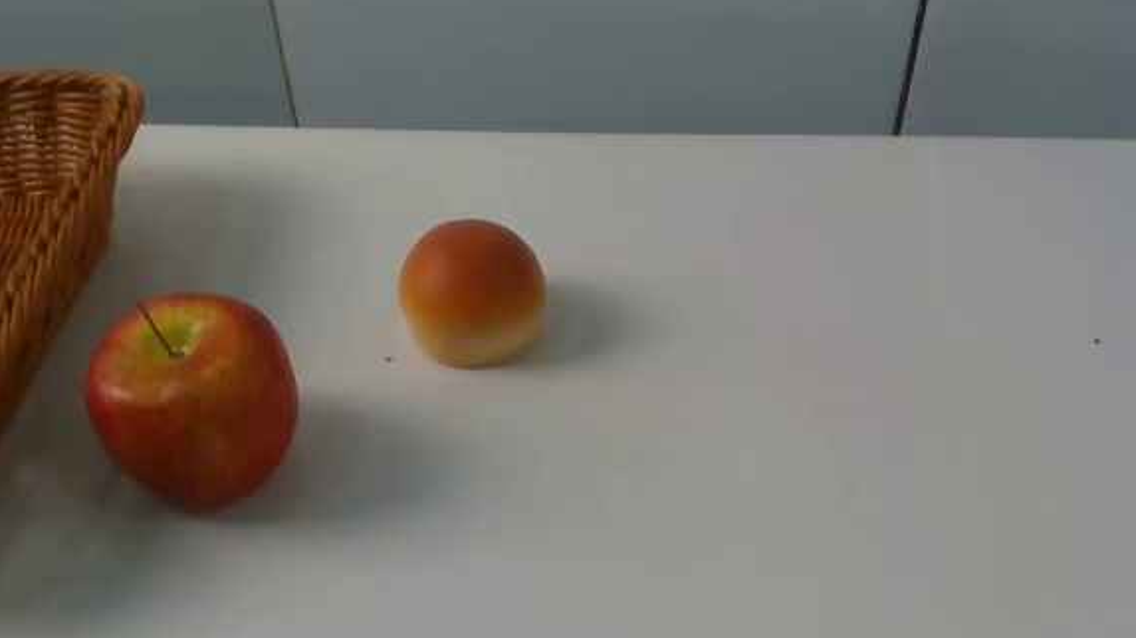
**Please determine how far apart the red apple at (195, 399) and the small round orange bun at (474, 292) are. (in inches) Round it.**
about 5 inches

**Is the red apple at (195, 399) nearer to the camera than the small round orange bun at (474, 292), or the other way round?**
the red apple

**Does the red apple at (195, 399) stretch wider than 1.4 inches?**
yep

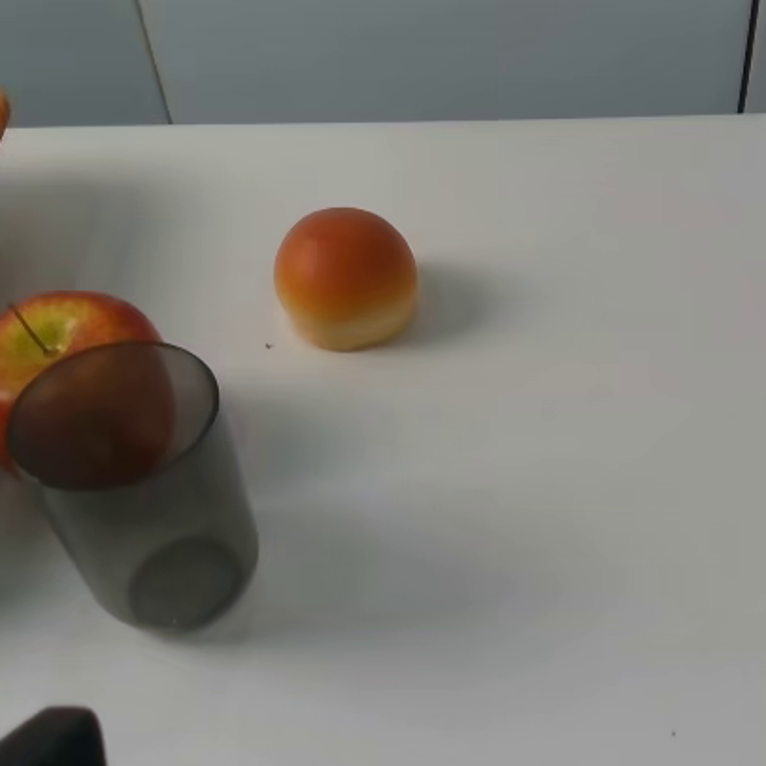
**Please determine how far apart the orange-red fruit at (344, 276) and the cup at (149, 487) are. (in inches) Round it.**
about 7 inches

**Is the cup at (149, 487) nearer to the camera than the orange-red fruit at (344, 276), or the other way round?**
the cup

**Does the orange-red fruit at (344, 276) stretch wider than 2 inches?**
yep

